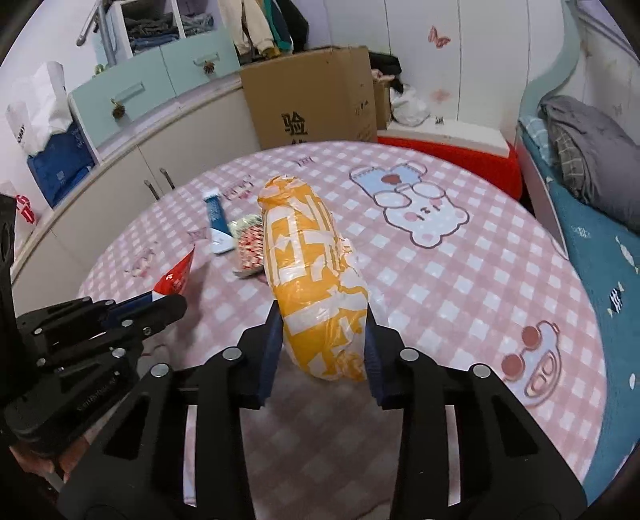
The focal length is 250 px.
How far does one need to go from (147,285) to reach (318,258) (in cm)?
19.4

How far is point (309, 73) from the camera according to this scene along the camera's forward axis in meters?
0.695

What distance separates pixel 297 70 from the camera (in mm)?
700

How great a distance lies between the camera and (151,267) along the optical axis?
0.217 metres

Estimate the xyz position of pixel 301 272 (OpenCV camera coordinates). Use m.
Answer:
(-0.009, 0.012, 0.110)

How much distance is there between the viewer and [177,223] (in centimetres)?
26.4

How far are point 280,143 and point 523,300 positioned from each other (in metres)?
1.023

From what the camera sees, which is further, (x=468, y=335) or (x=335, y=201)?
(x=335, y=201)

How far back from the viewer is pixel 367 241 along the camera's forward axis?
190 mm

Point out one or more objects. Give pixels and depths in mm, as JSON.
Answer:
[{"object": "red wrapper", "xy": [176, 276], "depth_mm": 147}, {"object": "red-and-white low box", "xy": [448, 148], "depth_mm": 972}, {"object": "big orange-and-white bag", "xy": [312, 272], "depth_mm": 111}]

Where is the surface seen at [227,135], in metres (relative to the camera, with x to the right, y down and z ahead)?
(-0.379, -0.452, 0.882)

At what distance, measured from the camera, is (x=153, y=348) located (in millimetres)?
151

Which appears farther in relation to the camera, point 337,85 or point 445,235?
point 337,85

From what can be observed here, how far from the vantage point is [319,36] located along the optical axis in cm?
102.4

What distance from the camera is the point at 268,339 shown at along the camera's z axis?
0.283ft

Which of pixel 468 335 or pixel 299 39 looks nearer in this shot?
pixel 468 335

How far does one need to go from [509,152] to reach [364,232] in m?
1.174

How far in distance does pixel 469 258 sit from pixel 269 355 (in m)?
0.155
